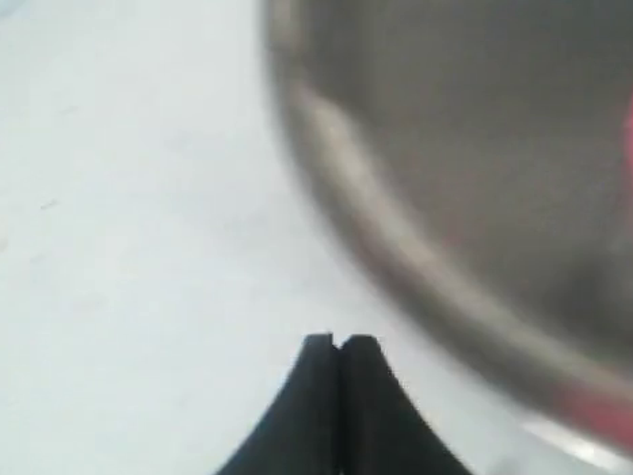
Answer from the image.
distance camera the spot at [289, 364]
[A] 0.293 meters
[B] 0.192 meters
[B] 0.192 meters
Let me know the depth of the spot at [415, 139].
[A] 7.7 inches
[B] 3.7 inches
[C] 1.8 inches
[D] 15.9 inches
[A] 7.7 inches
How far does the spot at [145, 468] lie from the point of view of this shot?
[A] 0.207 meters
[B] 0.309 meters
[A] 0.207 meters
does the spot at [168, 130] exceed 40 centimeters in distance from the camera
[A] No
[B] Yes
[A] No
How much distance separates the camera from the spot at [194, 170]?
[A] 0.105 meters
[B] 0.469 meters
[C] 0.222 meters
[C] 0.222 meters
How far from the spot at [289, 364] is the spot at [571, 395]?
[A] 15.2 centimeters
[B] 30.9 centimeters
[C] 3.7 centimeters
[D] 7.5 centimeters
[D] 7.5 centimeters
